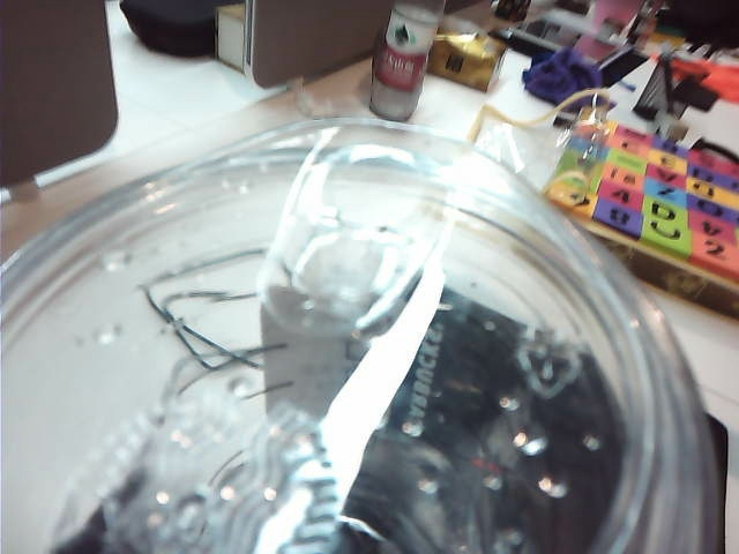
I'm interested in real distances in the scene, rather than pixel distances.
[INFO] distance between point (208, 112) and point (716, 124): 37.9 inches
[INFO] farther from camera (point (315, 28) vs point (535, 31)): point (535, 31)
[INFO] depth at point (208, 112): 26.4 inches
[INFO] point (380, 69) observed depth: 28.6 inches
[INFO] point (640, 246) vs point (635, 154) closest: point (640, 246)
[INFO] camera depth of point (716, 124): 41.0 inches
[INFO] point (640, 246) distance from point (315, 28): 19.7 inches
